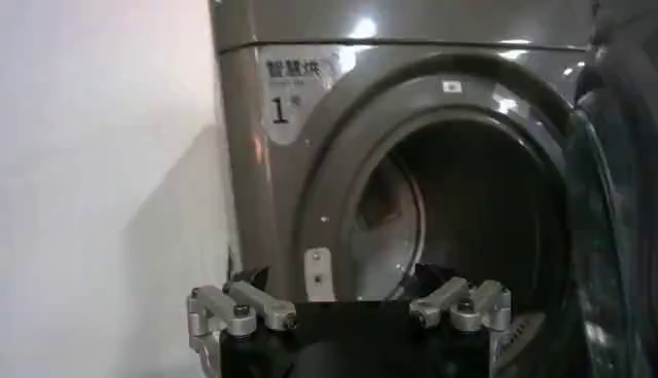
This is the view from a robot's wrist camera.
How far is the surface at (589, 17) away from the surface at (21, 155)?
That's roughly 132.2 centimeters.
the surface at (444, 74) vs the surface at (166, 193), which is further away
The surface at (166, 193), by depth.
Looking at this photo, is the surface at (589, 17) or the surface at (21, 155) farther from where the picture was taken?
The more distant is the surface at (21, 155).
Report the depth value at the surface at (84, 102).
Its depth is about 94.4 centimeters.
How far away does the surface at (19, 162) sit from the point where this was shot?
Its depth is about 88.8 centimeters.
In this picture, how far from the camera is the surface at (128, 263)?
Depth: 97.8 centimeters.
